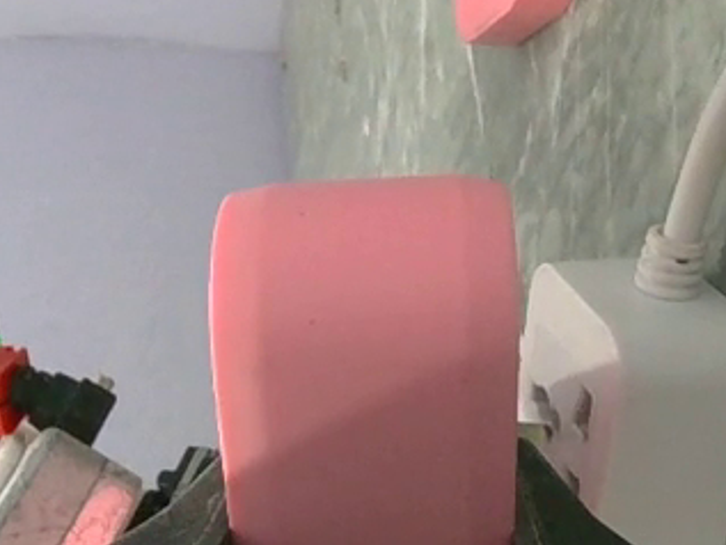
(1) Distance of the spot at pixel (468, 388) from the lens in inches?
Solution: Looks like 3.8 in.
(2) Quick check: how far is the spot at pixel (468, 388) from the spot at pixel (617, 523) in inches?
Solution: The distance is about 4.3 in.
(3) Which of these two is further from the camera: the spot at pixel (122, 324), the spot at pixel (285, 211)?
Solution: The spot at pixel (122, 324) is the more distant one.
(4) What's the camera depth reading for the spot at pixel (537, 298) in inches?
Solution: Approximately 8.4 in.
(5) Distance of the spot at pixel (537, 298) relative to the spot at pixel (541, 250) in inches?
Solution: The distance is about 3.4 in.
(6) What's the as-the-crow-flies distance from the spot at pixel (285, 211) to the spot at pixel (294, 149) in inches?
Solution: approx 29.7 in
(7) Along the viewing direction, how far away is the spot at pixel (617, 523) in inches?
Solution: 7.5 in.
